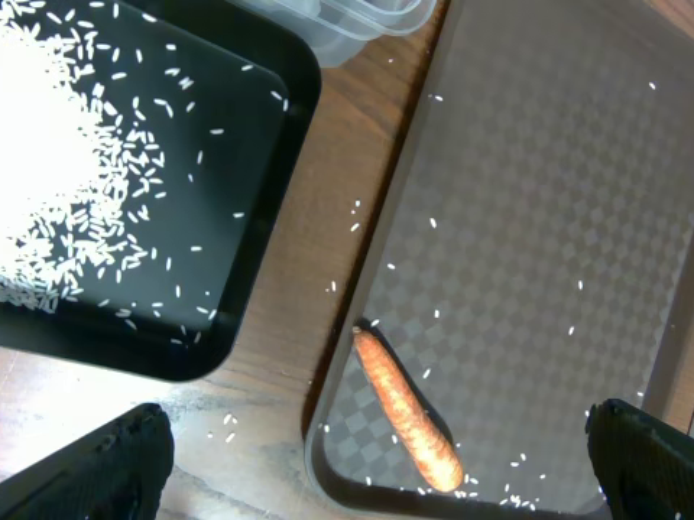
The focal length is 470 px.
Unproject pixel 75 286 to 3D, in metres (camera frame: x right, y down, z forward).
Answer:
(-0.142, 0.014, 0.254)

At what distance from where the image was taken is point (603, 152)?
1.153 ft

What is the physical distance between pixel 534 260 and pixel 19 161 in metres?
0.320

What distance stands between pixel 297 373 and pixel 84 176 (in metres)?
0.162

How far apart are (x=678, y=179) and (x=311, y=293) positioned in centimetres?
32.6

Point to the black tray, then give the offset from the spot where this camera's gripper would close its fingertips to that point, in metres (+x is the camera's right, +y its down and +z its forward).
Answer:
(211, 257), offset (-0.082, -0.035, 0.178)

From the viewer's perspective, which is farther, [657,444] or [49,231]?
[49,231]

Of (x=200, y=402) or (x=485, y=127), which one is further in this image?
(x=485, y=127)

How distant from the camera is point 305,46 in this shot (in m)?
0.243

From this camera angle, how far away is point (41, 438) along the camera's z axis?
0.844 feet

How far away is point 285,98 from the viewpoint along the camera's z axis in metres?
0.277

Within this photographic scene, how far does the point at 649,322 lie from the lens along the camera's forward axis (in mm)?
379

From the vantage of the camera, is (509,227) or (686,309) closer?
(509,227)

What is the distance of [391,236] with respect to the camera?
0.999 ft

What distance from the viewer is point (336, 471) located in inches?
12.05

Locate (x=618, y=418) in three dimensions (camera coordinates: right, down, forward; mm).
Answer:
(50, 29, 83)

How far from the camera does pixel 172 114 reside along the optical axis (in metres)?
0.261

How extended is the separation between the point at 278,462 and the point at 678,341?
34.6cm
